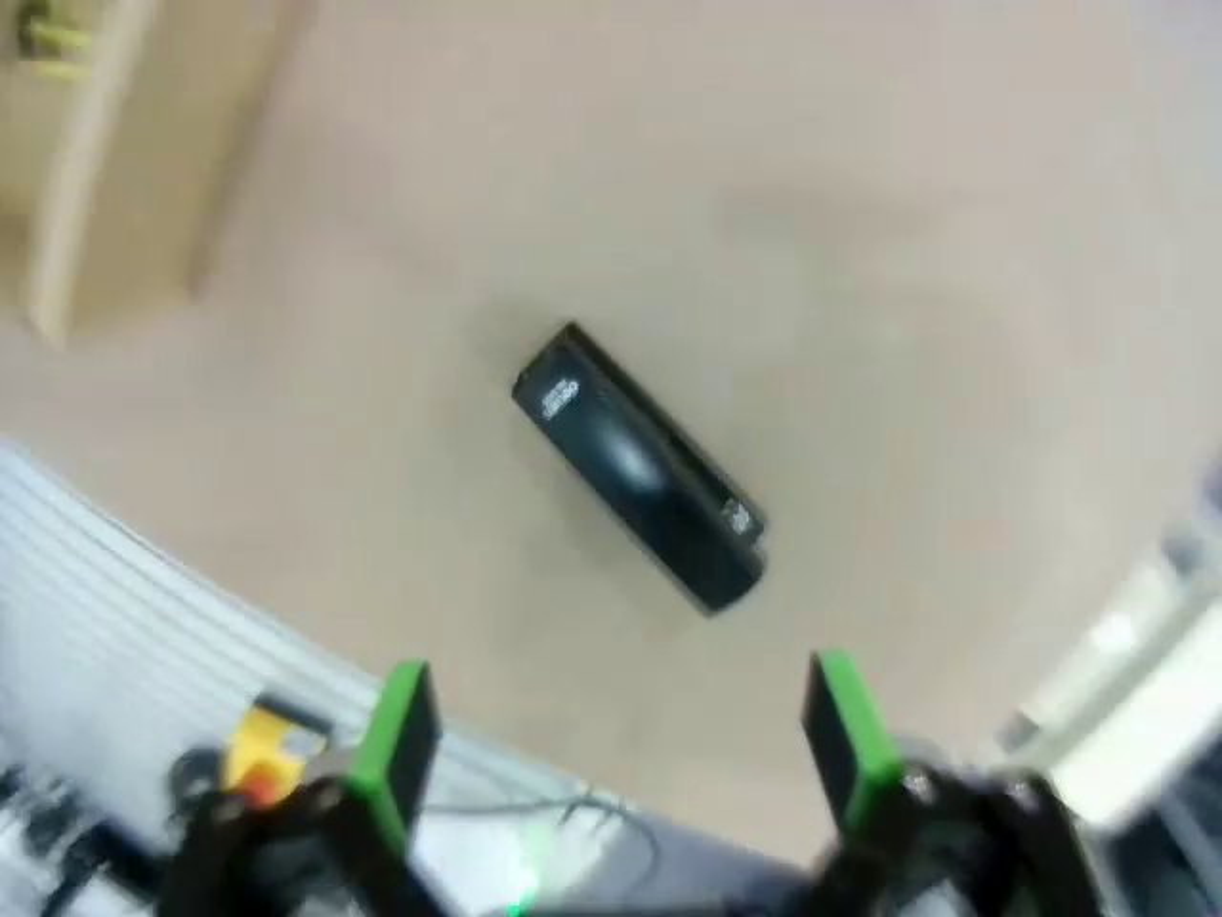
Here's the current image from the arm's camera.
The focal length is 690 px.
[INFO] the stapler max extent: 115 millimeters
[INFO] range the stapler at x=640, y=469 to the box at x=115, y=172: 215 millimeters
